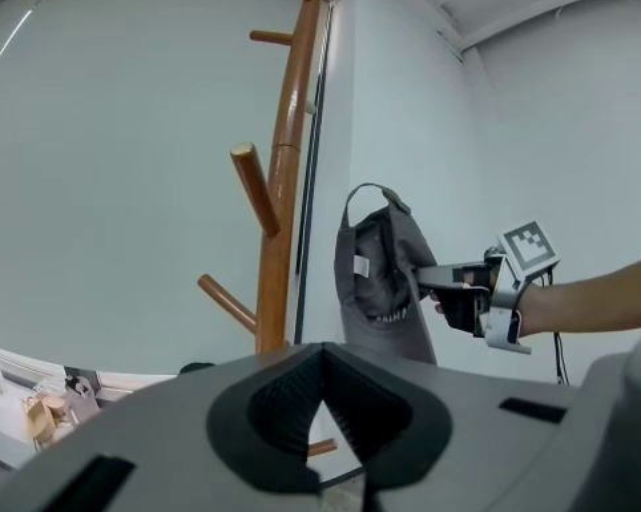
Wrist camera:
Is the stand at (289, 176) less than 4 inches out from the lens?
nope
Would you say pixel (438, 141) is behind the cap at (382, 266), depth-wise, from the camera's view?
yep
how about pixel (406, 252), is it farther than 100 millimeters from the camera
yep
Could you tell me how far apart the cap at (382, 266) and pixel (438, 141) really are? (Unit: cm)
It comes to 74.6 centimeters.
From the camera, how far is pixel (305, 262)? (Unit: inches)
That's 30.8 inches.
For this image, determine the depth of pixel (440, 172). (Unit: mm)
Somewhere near 724 millimeters.
